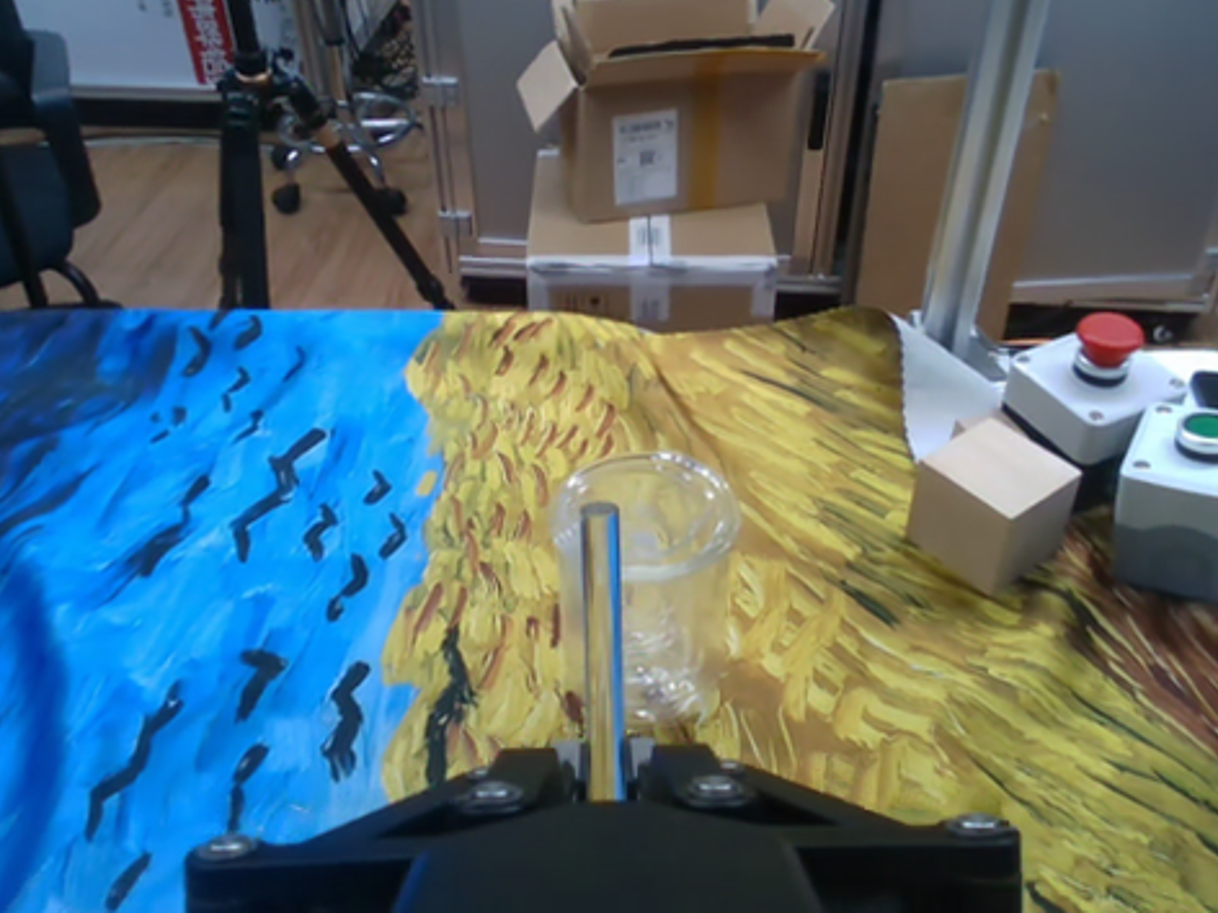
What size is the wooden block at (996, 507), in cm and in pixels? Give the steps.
Actual size ≈ 8.9 cm
Edges: (925, 460), (1056, 548)
Size in pixels = √((1056 - 925)² + (548 - 460)²) = 158 px
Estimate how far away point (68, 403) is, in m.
0.747
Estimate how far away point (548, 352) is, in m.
0.783
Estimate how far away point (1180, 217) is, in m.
2.053
